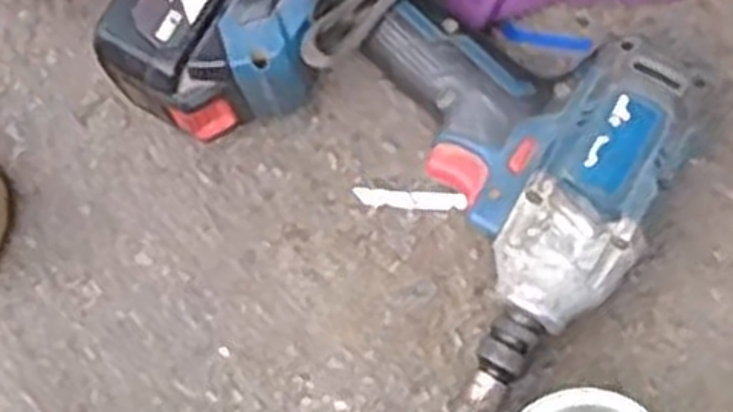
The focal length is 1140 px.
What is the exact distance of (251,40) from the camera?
0.48m

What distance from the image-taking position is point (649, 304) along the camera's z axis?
19.88 inches

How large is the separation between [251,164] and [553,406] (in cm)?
20.2

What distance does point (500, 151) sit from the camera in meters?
0.48

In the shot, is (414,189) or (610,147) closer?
(610,147)

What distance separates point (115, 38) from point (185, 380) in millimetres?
153

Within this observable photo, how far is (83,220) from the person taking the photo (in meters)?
0.54

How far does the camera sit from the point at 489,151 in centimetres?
48.5

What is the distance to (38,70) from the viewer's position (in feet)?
1.86

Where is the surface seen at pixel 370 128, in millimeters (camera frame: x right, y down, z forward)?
(2, -36, 540)

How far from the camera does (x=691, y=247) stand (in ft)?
1.67

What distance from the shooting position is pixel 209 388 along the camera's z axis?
20.20 inches

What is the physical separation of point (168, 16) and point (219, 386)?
0.16 meters

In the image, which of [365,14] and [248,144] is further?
[248,144]

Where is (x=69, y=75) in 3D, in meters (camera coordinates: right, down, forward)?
(-0.143, -0.063, 0.563)

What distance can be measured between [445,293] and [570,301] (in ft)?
0.23

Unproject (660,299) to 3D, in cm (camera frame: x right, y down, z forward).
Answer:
(13.2, 4.2, 50.5)

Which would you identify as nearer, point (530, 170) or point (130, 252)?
point (530, 170)

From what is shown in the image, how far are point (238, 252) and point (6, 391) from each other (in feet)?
0.39

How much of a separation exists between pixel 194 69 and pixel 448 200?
0.13m

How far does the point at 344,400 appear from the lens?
50.5 cm
